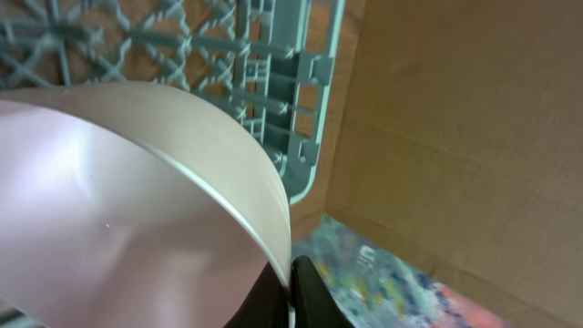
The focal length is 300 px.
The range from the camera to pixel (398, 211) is 0.524m.
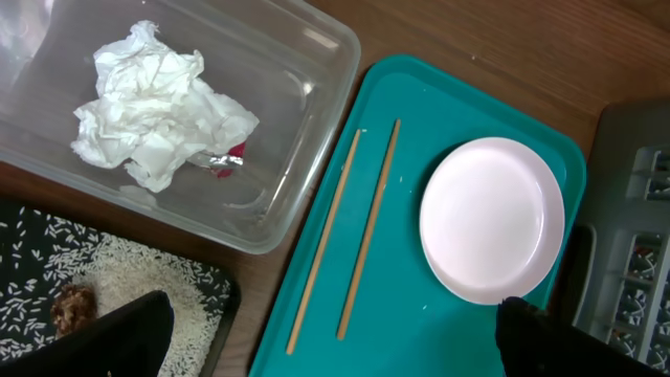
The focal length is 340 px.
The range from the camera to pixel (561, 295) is 0.412m.
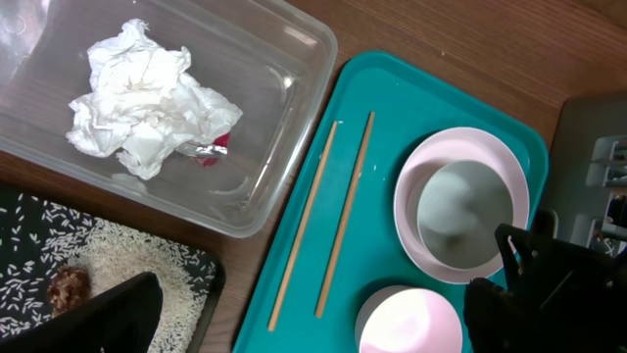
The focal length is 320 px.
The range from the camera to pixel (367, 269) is 0.369m.
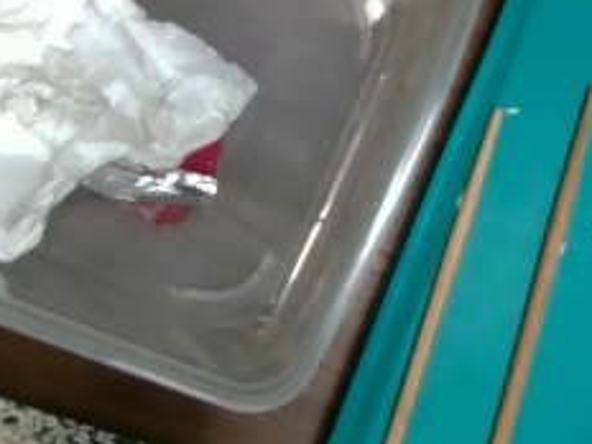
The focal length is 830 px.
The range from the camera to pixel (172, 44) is 0.305m.
